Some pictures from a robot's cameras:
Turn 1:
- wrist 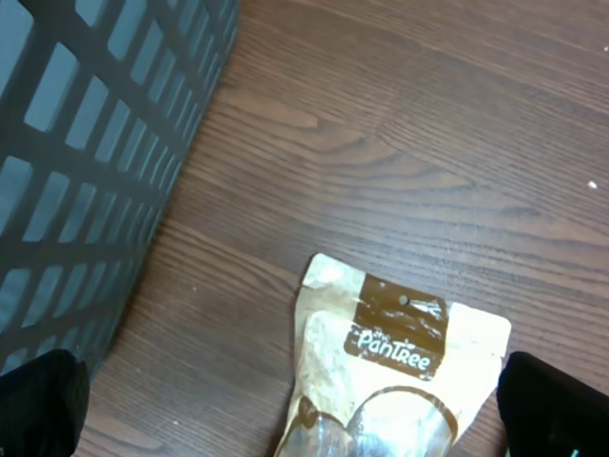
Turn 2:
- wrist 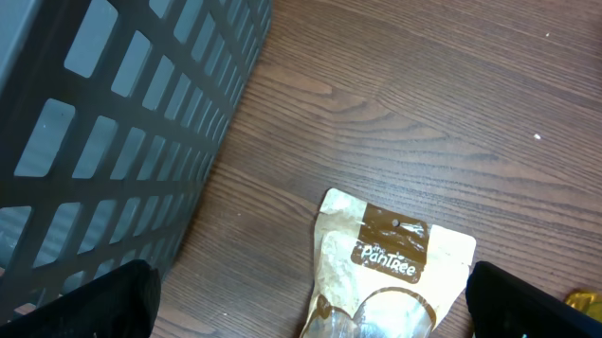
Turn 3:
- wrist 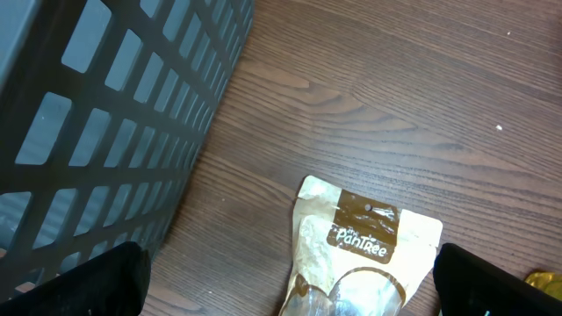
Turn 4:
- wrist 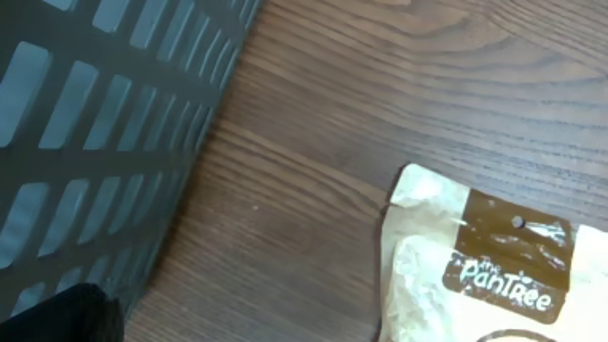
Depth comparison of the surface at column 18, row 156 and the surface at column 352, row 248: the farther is the surface at column 352, row 248.
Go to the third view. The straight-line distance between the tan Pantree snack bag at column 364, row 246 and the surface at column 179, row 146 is twenty-one centimetres.
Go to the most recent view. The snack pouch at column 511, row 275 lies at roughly twenty-nine centimetres from the camera.
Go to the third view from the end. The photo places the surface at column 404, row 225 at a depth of thirty-one centimetres.
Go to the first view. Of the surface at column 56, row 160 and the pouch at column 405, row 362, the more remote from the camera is the pouch at column 405, row 362.
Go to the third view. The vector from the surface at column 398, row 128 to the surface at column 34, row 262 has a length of thirty-two centimetres.
